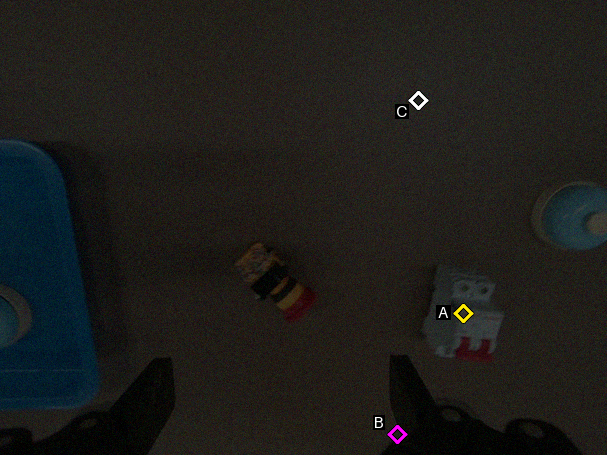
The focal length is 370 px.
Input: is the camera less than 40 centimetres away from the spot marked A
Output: yes
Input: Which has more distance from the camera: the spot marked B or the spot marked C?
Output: spot marked B
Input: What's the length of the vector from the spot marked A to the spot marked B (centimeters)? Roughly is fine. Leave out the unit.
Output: 20
